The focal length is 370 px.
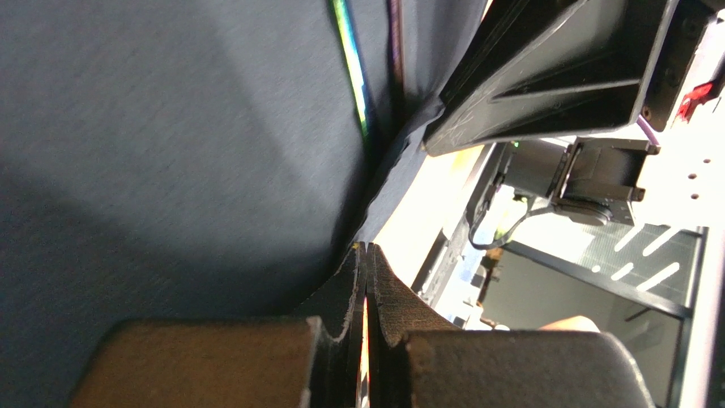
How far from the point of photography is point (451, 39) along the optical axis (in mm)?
156

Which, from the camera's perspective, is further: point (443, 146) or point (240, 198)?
point (443, 146)

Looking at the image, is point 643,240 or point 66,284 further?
point 643,240

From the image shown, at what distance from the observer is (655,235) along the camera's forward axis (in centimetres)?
398.2

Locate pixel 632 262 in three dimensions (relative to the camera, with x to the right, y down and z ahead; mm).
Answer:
(2869, 597, 3942)

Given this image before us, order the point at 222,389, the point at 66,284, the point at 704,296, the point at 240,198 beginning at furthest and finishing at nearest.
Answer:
the point at 704,296 > the point at 240,198 > the point at 66,284 > the point at 222,389

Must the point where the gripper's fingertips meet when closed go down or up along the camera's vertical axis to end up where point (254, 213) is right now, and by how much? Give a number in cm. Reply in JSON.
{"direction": "up", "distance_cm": 1.7}

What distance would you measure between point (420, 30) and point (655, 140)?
34.3 centimetres

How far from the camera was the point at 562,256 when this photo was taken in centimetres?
412.0

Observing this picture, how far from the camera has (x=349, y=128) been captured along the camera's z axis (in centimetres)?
11.3

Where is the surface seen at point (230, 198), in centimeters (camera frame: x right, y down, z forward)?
(-3.0, -0.2, 7.9)

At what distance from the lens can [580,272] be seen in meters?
4.027

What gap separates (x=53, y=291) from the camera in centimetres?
5.4

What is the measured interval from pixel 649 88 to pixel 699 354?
4.284m

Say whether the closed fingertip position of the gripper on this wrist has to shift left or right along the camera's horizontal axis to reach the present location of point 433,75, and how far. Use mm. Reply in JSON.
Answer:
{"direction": "right", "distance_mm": 28}

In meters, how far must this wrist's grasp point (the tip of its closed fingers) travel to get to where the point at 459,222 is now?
0.245

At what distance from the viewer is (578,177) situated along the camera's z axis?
0.370 metres

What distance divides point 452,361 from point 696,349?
4.408 metres

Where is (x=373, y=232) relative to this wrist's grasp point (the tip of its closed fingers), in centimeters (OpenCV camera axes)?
(0.3, -0.9, 0.4)

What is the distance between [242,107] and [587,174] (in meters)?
0.381

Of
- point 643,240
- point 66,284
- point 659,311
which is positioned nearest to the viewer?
point 66,284

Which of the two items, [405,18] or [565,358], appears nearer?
[565,358]

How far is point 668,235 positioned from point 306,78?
5.064 metres

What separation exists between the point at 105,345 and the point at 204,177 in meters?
0.044

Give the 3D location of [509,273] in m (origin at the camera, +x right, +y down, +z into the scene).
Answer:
(1.625, 0.760, 4.197)

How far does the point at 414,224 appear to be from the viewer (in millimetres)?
226

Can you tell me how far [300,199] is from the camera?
0.103m
